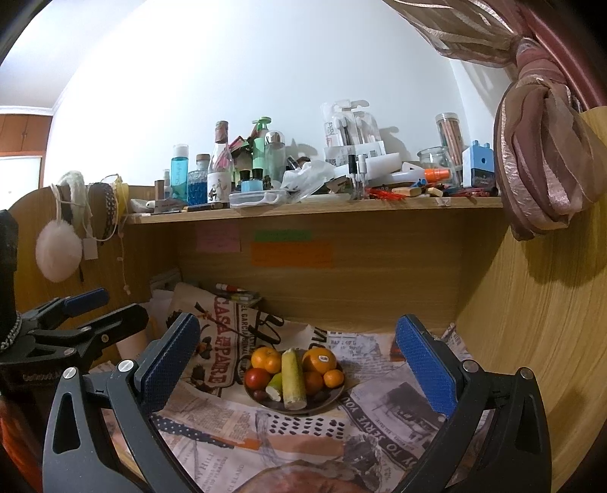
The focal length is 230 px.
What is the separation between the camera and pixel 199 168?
41.7cm

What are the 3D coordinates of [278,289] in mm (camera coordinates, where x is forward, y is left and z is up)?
(588, 47, -96)

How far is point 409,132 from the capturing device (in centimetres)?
45.1

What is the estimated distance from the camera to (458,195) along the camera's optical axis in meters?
0.261

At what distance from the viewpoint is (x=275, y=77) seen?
506 millimetres

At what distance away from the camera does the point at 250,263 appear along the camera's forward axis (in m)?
0.596

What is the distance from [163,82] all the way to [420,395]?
118.3 centimetres

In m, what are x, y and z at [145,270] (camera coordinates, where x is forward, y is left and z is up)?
(0.526, 0.401, -0.051)

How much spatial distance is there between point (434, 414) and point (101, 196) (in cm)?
76.8

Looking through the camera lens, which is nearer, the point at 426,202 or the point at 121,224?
the point at 426,202

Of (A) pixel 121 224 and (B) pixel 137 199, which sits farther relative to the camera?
(B) pixel 137 199

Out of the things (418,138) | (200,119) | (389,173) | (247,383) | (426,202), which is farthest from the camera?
(200,119)

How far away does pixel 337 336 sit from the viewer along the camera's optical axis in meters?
0.556

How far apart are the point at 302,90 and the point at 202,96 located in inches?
12.74

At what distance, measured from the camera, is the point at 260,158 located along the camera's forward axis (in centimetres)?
46.1

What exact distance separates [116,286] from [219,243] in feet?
0.988

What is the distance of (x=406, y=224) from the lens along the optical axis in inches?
18.76

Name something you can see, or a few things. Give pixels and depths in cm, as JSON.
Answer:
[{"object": "red round fruit", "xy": [256, 378], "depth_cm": 37.1}, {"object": "pale yellow-green stalk", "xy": [293, 379], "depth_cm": 34.7}, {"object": "sticker", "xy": [323, 358], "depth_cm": 41.1}]
